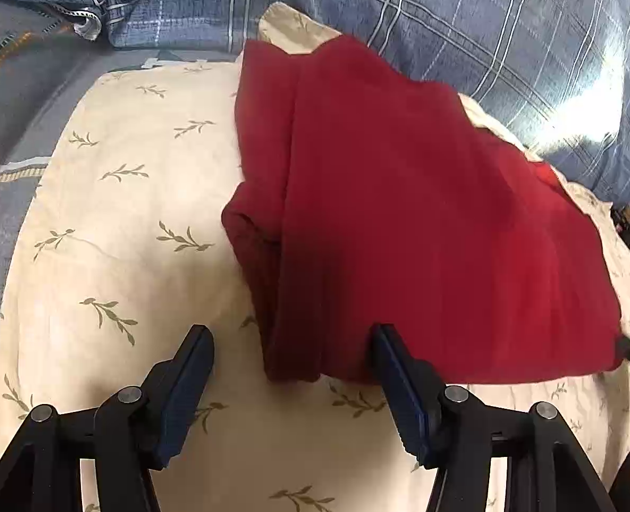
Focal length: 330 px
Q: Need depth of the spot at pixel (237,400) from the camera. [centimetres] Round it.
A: 12 centimetres
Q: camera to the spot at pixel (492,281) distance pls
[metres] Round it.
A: 0.15 metres
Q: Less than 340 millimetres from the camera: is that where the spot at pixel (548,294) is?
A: yep
